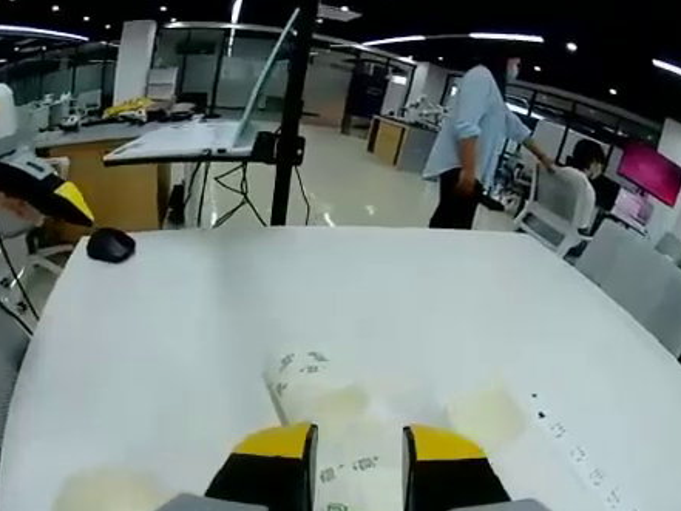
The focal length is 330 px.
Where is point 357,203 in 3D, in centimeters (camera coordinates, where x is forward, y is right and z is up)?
(324.0, 16.8, 52.7)

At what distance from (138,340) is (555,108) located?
21.991 ft

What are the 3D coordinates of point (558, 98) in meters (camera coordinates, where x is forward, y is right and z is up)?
(4.542, 3.984, 3.011)

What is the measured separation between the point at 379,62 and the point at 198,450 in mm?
6730

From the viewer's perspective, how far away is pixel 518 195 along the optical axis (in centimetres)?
465.8

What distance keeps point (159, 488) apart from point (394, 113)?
6.449 metres

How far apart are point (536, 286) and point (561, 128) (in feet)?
19.204

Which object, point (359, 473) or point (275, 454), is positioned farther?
point (359, 473)

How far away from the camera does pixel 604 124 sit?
386.8cm

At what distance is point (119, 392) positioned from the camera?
0.247m

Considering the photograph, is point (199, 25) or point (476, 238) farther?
point (199, 25)

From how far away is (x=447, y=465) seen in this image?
0.077 meters

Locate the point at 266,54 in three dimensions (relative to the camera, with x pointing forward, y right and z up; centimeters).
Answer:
(553.9, -152.7, 404.5)

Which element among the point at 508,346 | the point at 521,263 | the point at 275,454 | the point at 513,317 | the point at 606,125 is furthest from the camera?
the point at 606,125

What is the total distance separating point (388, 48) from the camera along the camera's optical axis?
5.522 metres

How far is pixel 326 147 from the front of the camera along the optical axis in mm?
5395

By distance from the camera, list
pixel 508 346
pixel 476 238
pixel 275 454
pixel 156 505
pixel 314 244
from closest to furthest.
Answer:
pixel 275 454 < pixel 156 505 < pixel 508 346 < pixel 314 244 < pixel 476 238

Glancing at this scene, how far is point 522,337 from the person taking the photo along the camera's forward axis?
0.455 metres

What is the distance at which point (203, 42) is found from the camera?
16.818ft

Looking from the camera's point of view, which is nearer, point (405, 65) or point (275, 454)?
point (275, 454)

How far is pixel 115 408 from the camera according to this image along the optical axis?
230 millimetres

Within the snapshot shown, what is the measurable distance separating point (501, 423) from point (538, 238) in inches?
79.12

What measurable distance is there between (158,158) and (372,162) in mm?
4841
